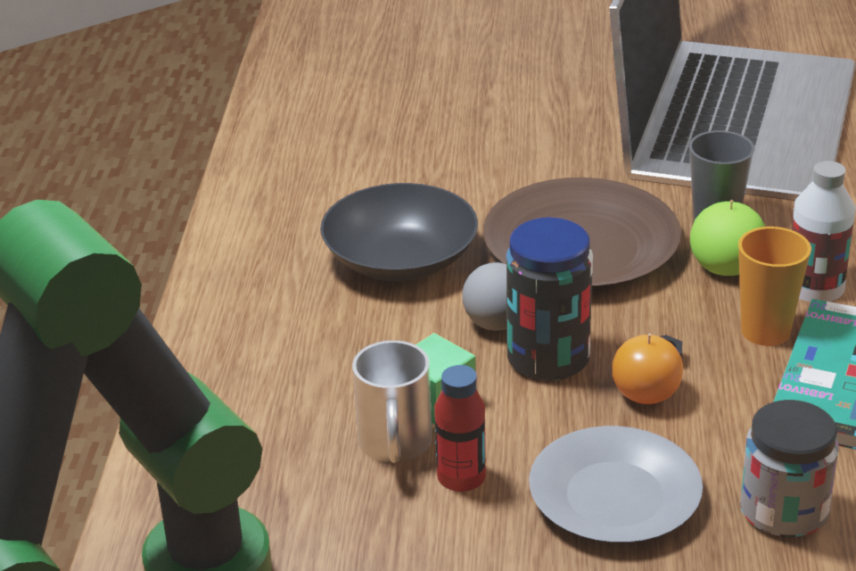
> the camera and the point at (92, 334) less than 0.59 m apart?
No.
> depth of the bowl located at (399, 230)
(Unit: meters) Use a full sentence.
Relative to the camera, the bowl located at (399, 230) sits at a depth of 1.82 m.
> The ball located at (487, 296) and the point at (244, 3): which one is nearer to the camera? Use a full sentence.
Checking the ball located at (487, 296) against the point at (244, 3), the one with less depth is the ball located at (487, 296).
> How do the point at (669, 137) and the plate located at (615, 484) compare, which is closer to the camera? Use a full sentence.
Of the point at (669, 137) and the plate located at (615, 484), the shallower in depth is the plate located at (615, 484).
